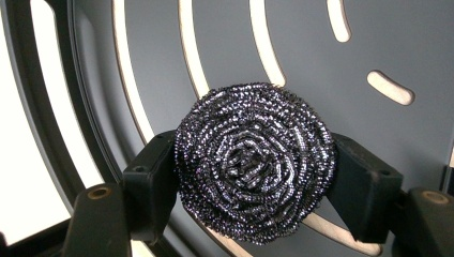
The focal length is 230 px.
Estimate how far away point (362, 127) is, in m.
0.125
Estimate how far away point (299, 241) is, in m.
0.132
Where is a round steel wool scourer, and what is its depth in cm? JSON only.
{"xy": [256, 151], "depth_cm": 7.7}
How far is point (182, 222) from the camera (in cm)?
13.7
